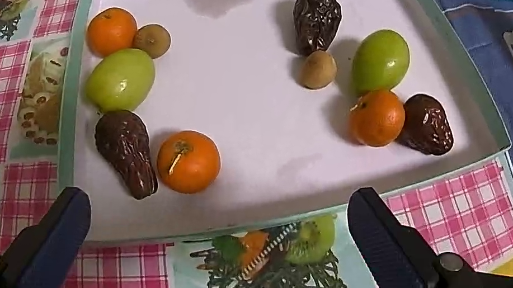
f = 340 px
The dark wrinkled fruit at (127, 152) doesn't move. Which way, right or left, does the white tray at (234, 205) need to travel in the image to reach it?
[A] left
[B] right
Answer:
[A]
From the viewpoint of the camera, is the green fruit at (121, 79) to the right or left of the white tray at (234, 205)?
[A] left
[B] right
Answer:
[A]
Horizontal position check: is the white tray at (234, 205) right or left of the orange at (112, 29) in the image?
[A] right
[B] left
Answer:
[A]
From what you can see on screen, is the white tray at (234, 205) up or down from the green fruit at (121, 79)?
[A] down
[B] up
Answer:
[A]
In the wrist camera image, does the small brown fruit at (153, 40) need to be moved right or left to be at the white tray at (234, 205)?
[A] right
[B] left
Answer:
[A]
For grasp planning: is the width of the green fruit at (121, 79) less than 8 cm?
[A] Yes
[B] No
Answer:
[A]
